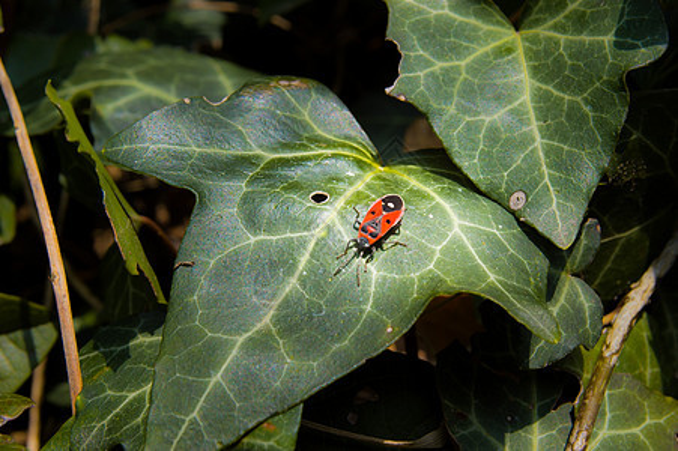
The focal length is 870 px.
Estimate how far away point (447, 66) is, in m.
0.130
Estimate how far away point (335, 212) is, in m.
0.123
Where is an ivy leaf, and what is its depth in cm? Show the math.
Position in the image: (110, 199)
Edges: (50, 84), (161, 302)
Size in pixels = √((161 − 50)² + (302 − 84)²) = 245 px
Real size ≈ 3.6 cm
Distance = focal length × real size / size in pixels = 870 × 3.6 / 245 = 12.8 cm
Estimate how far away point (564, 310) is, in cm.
12.4
